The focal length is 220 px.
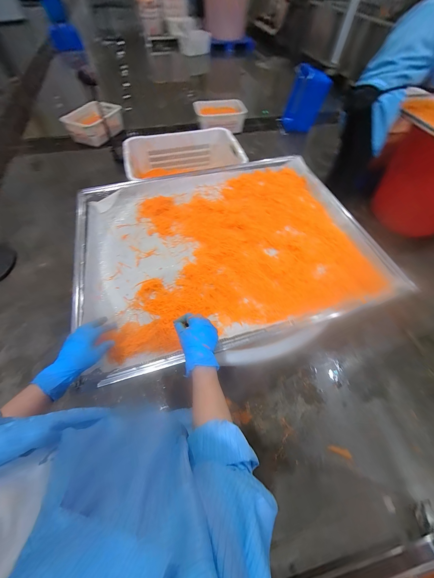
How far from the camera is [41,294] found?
5.206 feet

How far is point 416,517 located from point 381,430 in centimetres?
31.4

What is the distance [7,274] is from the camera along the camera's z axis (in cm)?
160.4

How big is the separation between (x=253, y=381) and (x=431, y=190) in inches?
95.59

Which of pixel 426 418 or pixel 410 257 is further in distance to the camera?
pixel 410 257

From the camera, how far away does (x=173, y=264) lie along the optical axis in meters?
0.763

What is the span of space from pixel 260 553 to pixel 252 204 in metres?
0.927

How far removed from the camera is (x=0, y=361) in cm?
131.4

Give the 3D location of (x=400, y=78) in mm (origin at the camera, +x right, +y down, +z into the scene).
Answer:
(1140, -1304, 1351)

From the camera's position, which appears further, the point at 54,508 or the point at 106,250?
the point at 106,250

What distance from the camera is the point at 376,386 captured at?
1227 millimetres

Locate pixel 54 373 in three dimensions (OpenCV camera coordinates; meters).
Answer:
(-0.306, 0.159, 0.411)

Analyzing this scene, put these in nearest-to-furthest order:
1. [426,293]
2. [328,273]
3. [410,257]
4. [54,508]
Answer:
1. [54,508]
2. [328,273]
3. [426,293]
4. [410,257]

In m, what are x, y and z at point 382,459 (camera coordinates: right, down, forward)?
(0.810, 0.839, 1.070)

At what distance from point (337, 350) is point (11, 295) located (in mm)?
2246

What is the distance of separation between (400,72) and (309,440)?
2.206 meters

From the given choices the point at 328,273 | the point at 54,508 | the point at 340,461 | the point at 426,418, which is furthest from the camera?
the point at 426,418

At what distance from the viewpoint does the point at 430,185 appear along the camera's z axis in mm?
2002

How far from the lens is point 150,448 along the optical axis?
23.0 centimetres

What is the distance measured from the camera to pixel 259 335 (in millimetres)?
584

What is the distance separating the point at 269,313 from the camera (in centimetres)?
64.8

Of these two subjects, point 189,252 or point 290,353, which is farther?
point 290,353

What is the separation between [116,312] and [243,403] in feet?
2.859
